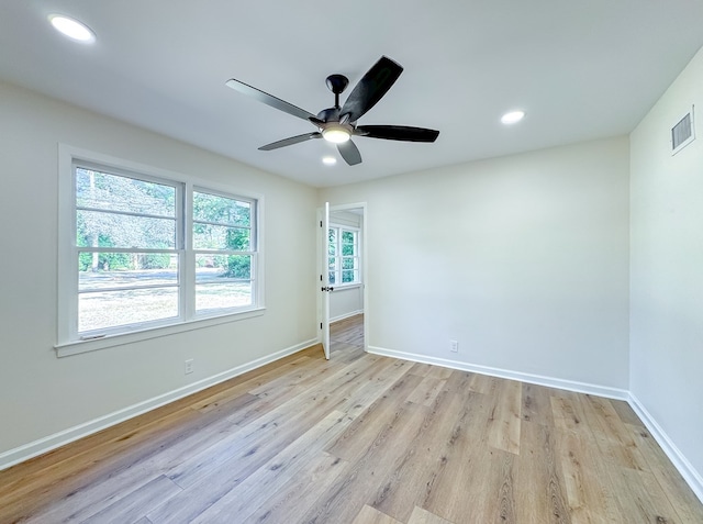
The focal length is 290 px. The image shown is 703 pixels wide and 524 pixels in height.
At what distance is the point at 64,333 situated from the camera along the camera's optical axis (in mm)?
2135

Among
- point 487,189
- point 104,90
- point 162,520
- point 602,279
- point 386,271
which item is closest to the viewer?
point 162,520

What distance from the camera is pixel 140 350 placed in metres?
2.54

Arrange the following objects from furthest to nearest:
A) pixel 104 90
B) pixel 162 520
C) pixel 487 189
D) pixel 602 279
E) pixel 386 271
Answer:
pixel 386 271
pixel 487 189
pixel 602 279
pixel 104 90
pixel 162 520

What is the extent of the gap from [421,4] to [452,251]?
2.63 m

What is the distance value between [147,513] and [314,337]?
310cm

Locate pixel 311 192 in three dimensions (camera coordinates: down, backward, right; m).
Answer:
(-1.09, -4.53, -0.63)

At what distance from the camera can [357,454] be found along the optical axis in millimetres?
1991

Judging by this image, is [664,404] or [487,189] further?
[487,189]

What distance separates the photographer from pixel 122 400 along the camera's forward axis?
2424 millimetres

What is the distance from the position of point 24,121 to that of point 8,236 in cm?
80

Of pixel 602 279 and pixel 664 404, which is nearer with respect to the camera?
pixel 664 404

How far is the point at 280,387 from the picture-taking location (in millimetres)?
3033

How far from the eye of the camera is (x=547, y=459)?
1.93 meters

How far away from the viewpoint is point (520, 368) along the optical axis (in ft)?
10.4

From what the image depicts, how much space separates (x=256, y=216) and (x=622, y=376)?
4273 mm

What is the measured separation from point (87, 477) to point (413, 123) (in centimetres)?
338

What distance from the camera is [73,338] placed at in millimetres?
2193

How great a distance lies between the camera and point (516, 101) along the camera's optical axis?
6.91 feet

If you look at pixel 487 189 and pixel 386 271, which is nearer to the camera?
pixel 487 189

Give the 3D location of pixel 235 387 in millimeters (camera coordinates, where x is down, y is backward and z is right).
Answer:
(1331, -3043, -1232)

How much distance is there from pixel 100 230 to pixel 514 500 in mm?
3485

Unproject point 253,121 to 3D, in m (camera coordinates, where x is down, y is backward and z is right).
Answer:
(-1.17, -2.38, -0.82)
